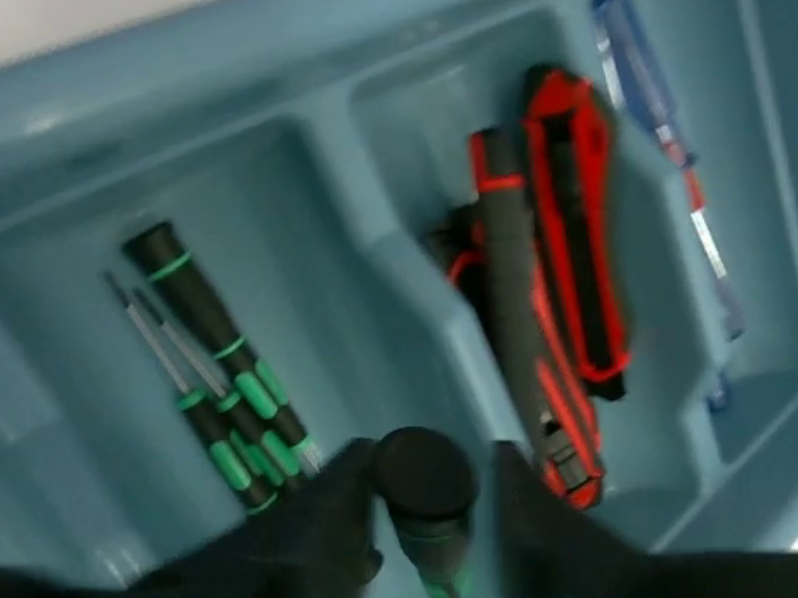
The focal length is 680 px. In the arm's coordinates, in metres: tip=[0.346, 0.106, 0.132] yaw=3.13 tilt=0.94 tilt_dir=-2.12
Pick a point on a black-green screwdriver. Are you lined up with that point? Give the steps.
Black-green screwdriver: pixel (160, 255)
Spot straight below the gripper: (251, 392)
Gap right in the image ≈ -0.030 m
Gap up in the image ≈ 0.049 m
Image right, in the arm's axes = (cos(yaw), sin(yaw)) = (cos(3.13), sin(3.13)) = (-1.000, 0.012)
Image up, in the arm's axes = (-sin(yaw), cos(yaw)) = (-0.012, -1.000)
Move = gap right × image right + gap up × image up = -0.030 × (-1.000, 0.012) + 0.049 × (-0.012, -1.000) = (0.029, -0.049) m
New position = tip + move = (0.346, 0.106) + (0.029, -0.049) = (0.375, 0.057) m
Length of the move = √(0.029² + (-0.049)²) = 0.057 m
Lined up (within 0.02 m)? 0.057 ≥ 0.02, so no
